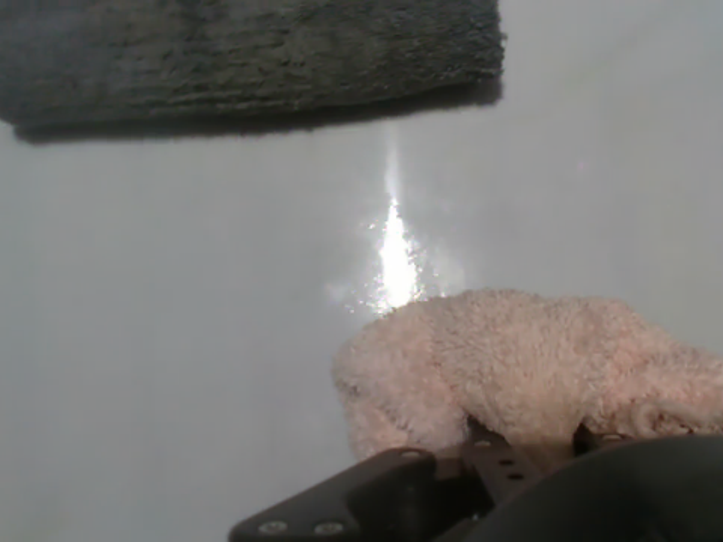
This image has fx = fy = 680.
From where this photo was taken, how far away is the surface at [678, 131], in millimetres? 253 millimetres
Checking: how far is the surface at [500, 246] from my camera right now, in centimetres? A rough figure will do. 25 centimetres
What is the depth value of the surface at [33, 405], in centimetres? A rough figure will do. 26 centimetres
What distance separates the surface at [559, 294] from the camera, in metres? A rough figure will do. 0.25 metres
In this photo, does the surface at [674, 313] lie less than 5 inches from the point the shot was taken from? nope
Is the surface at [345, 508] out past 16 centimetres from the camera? nope
